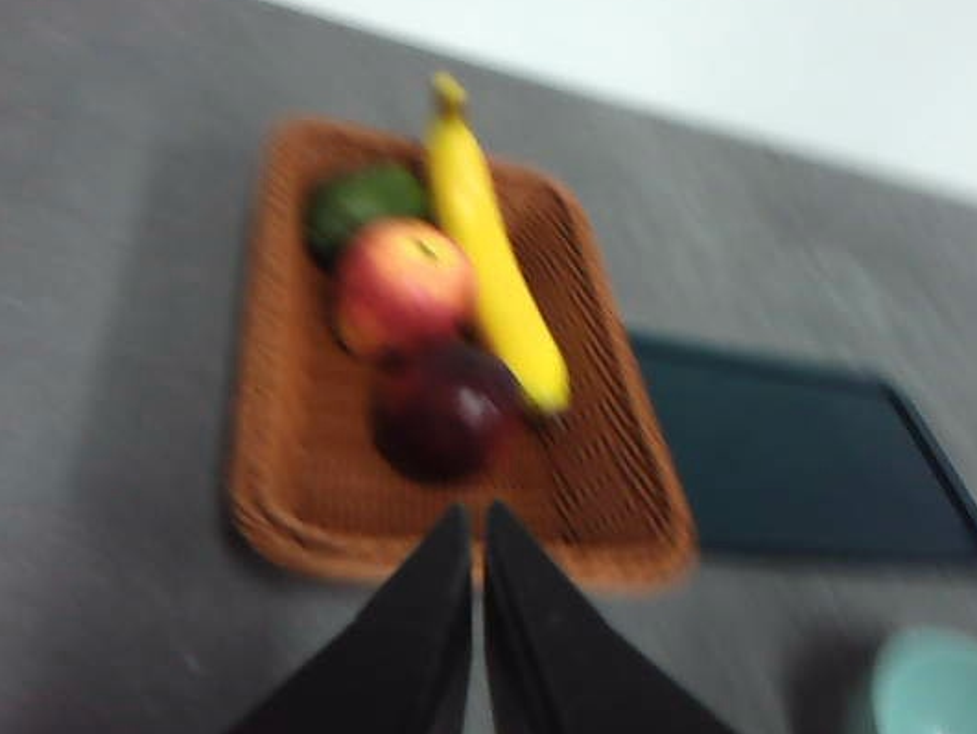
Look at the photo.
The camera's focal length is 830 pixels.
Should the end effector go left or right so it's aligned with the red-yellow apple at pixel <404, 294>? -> Easy: left.
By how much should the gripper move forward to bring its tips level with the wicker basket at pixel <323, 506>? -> About 0.21 meters along the axis.
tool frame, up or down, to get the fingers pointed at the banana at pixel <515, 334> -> In the end effector's frame, pointing straight at the banana at pixel <515, 334> requires the gripper to move down.
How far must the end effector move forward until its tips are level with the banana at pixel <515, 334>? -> It's 0.30 meters.
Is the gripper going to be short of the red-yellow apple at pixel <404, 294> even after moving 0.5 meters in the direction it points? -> no
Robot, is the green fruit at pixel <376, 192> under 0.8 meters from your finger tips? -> yes
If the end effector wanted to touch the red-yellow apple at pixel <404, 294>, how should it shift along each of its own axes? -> Move the gripper 0.04 meters left, 0.05 meters down and 0.27 meters forward.
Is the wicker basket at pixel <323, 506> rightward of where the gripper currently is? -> no
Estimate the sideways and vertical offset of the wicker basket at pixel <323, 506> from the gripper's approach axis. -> Aligning the claw with the wicker basket at pixel <323, 506> in gripper coordinates takes 0.07 meters left and 0.13 meters down.
